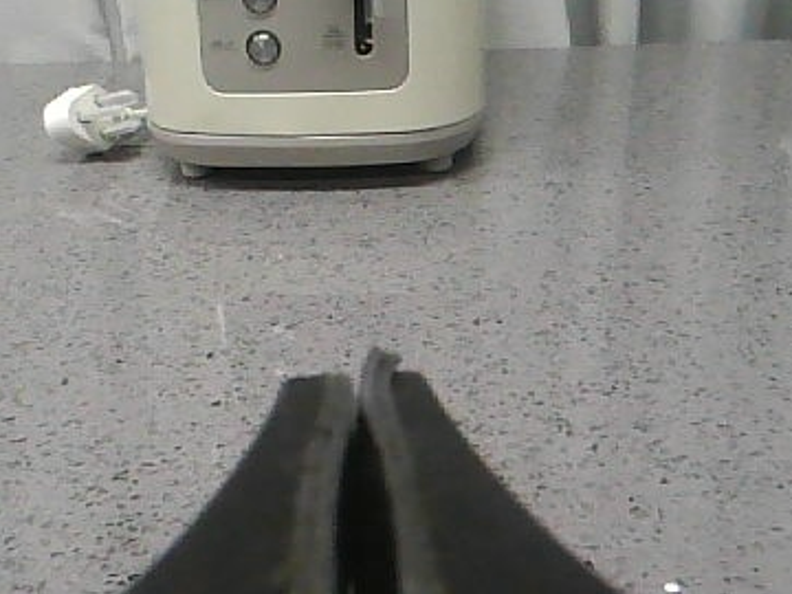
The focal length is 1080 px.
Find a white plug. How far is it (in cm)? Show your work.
Position in the image: (89, 117)
Edge pixels: (95, 84), (95, 152)
Span in pixels = 152 - 84 = 68 px
True span: about 3.2 cm
Distance = focal length * true span / span in pixels = 1080 * 3.2 / 68 = 50.8 cm
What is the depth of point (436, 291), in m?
0.364
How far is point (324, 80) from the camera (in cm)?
43.3
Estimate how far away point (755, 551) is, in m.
0.238
